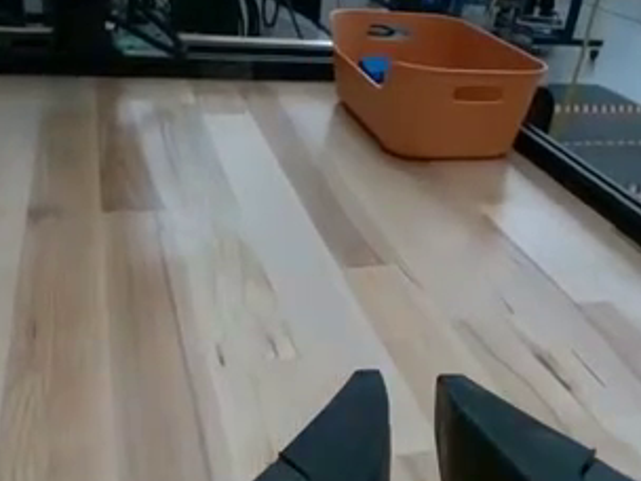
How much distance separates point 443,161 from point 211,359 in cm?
32.5

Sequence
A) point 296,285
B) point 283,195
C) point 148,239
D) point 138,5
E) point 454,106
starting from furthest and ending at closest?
point 138,5
point 454,106
point 283,195
point 148,239
point 296,285

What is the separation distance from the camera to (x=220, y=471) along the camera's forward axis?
26.6 centimetres

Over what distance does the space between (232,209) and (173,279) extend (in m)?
0.093

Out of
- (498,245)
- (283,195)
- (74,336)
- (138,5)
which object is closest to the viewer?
(74,336)

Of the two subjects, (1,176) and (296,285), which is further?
(1,176)

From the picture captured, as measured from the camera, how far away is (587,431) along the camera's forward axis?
0.304 meters

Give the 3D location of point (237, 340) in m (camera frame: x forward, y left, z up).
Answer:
(0.342, 0.041, -0.050)

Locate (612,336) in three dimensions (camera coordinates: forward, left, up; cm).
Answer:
(37.4, -16.4, -5.4)

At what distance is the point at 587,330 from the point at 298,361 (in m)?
0.168

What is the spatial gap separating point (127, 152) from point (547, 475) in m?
0.502

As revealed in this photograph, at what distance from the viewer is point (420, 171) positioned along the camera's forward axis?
559mm

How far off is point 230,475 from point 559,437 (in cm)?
20.8

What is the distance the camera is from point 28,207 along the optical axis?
0.439 metres

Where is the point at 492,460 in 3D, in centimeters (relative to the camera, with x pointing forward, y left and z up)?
(7.5, -2.0, -2.5)

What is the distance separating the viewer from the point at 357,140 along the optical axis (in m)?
0.609

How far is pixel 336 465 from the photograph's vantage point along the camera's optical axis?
7.2 centimetres

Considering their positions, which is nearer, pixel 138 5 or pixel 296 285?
pixel 296 285

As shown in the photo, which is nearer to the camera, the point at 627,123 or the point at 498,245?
the point at 498,245

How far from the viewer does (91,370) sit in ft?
1.022

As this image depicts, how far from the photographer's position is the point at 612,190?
514 mm

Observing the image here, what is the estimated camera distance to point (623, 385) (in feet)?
1.103

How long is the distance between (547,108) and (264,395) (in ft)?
1.555
